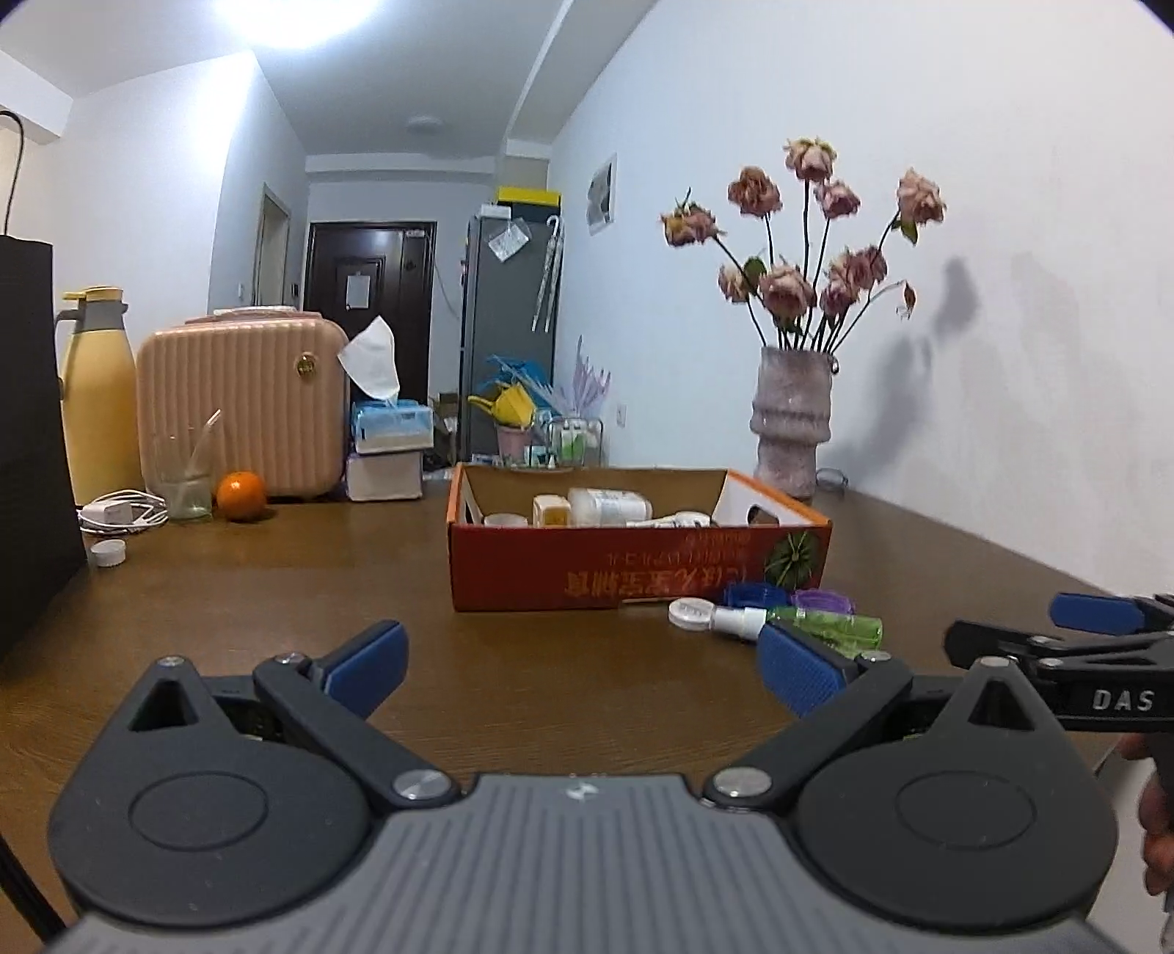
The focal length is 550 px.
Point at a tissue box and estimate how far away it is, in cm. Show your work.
Location: (381, 428)
Endpoints: (392, 404), (393, 451)
Size in pixels = √((393 − 392)² + (451 − 404)²) = 47 px
True size ≈ 6.0 cm
Distance from the camera = focal length × true size / size in pixels = 550 × 6.0 / 47 = 70.2 cm
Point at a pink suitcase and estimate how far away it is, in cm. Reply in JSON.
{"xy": [271, 369], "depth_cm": 59.0}
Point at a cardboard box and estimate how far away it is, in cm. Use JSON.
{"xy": [768, 538], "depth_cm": 43.5}
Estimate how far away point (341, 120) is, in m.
3.058
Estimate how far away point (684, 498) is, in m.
0.656
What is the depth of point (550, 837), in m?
0.050
